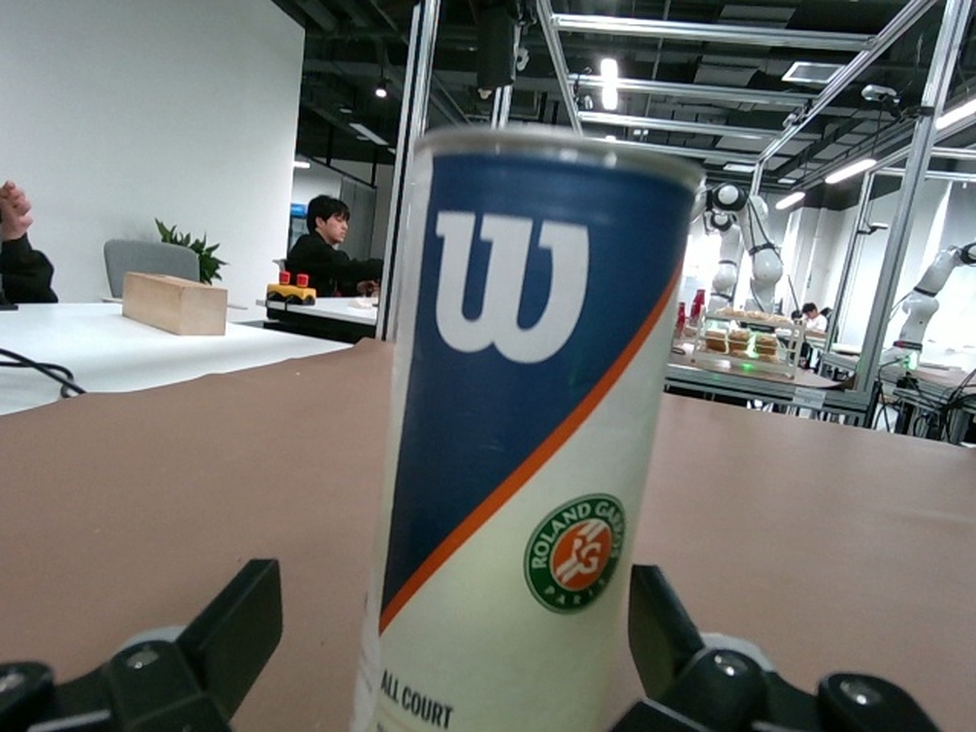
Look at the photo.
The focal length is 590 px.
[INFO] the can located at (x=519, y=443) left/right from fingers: 16 millimetres to the right
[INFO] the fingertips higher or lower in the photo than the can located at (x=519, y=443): lower
